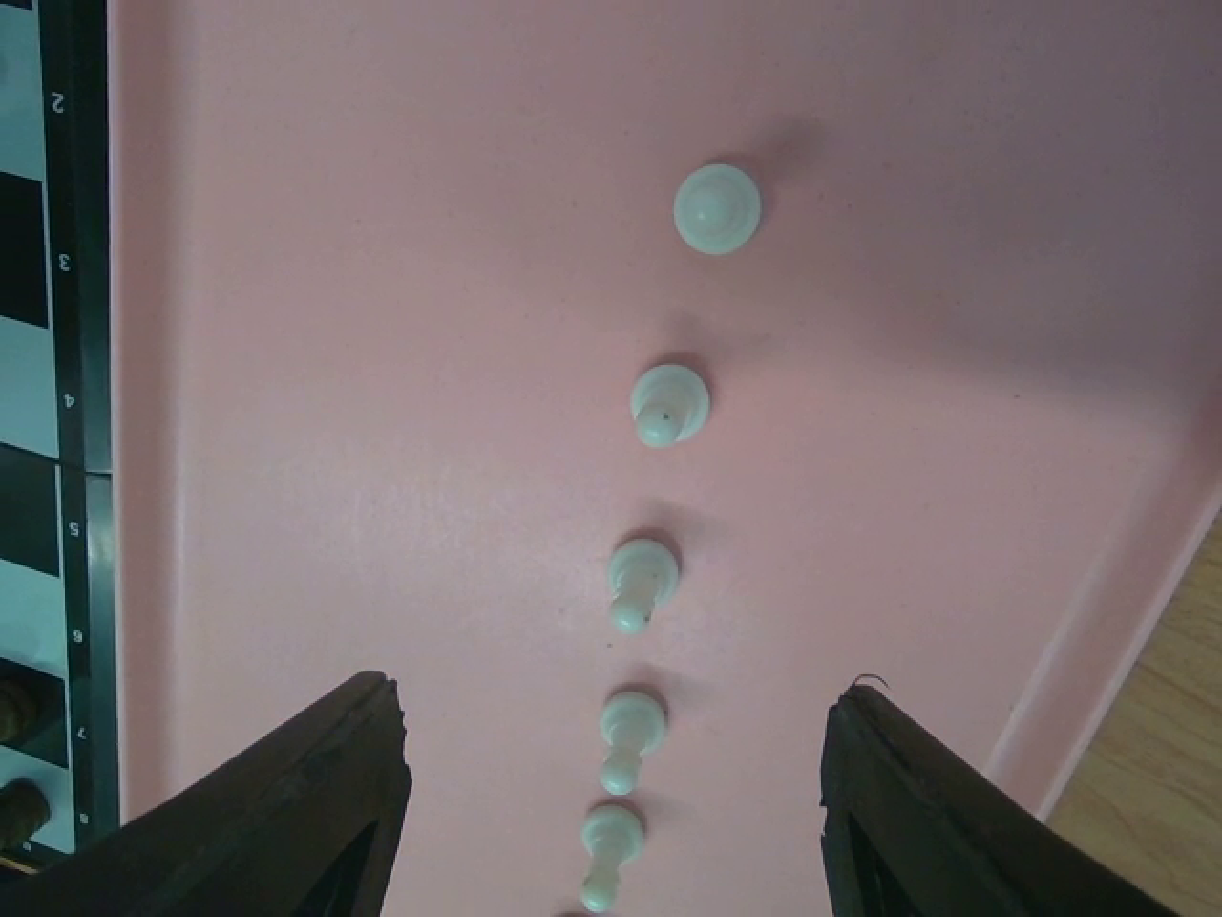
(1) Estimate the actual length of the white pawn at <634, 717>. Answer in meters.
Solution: 0.022 m
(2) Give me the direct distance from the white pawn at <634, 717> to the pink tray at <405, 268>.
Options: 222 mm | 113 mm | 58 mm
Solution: 113 mm
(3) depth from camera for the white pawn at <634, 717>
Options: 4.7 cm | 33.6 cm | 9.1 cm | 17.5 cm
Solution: 17.5 cm
